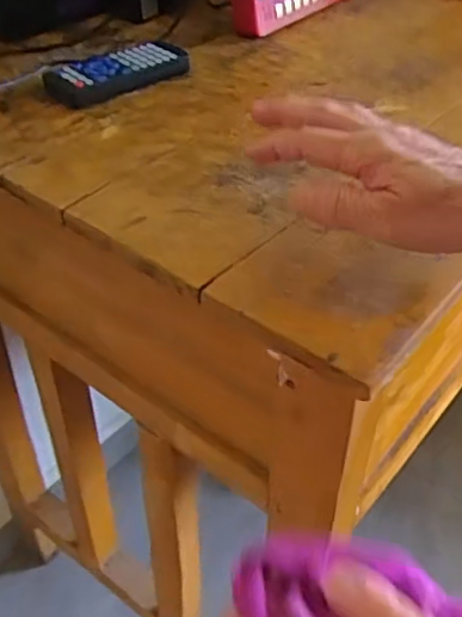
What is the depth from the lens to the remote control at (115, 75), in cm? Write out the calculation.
Opposite edges: (46, 94), (188, 55)
True span across the view ~ 11.8 cm
Apparent span = sqrt((188 - 46)**2 + (94 - 55)**2) = 147 px
Focal length ~ 690 px
Distance from the camera = focal length * true span / apparent span = 690 * 11.8 / 147 = 55.4 cm
